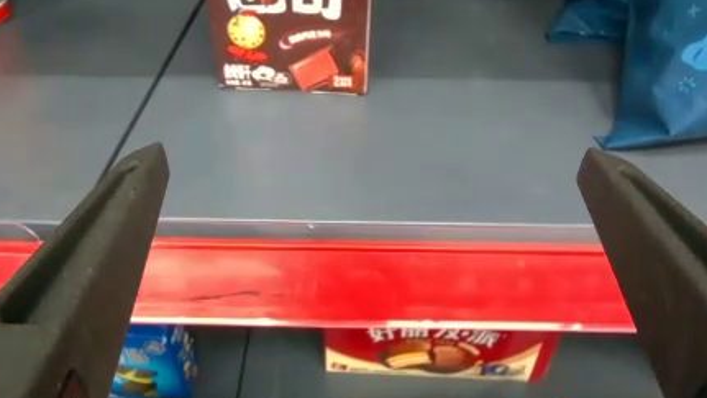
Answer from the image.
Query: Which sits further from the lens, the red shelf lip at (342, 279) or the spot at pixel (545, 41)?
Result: spot at pixel (545, 41)
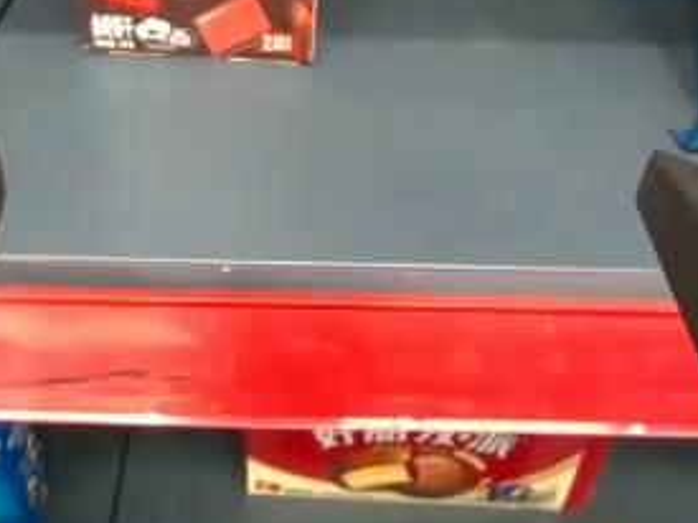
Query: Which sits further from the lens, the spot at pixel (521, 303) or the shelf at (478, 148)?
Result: shelf at (478, 148)
